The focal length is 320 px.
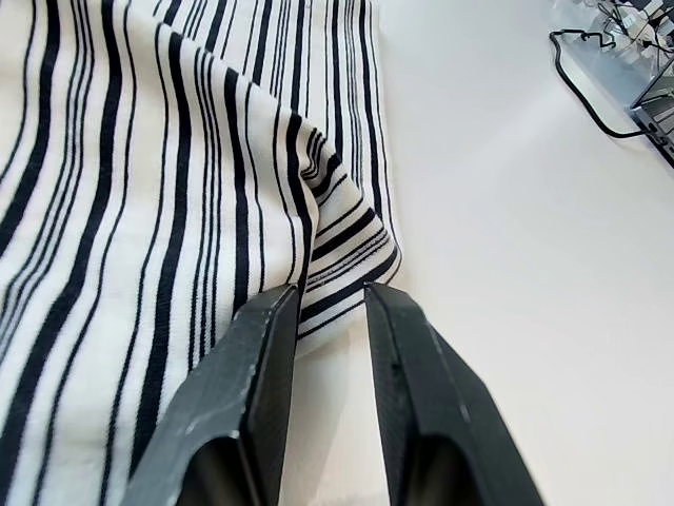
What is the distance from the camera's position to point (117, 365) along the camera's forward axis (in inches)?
2.92

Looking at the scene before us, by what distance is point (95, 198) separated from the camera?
0.089 metres

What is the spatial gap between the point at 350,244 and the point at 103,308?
0.077m

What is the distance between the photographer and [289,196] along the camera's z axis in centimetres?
11.2

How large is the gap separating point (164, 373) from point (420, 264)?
100 millimetres

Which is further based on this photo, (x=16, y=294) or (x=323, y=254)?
(x=323, y=254)

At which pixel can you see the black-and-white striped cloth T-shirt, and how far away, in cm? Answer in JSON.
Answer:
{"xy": [159, 158], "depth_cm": 10.1}

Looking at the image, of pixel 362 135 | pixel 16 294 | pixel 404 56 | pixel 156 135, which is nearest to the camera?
pixel 16 294

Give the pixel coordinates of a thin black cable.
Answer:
(573,88)

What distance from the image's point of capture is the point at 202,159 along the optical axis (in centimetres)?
10.6

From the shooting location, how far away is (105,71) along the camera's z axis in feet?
0.322

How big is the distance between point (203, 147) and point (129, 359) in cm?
7.0

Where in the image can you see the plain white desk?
(506, 274)

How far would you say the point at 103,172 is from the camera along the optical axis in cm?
9.2

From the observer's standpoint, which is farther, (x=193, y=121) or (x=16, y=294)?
(x=193, y=121)

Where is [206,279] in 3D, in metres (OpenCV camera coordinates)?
(-0.036, 0.002, 0.090)

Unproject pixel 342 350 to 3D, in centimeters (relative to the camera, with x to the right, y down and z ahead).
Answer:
(0.3, 2.6, 10.3)

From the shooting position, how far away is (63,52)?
93mm

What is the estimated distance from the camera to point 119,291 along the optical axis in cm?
8.1

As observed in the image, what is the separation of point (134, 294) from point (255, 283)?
31 millimetres
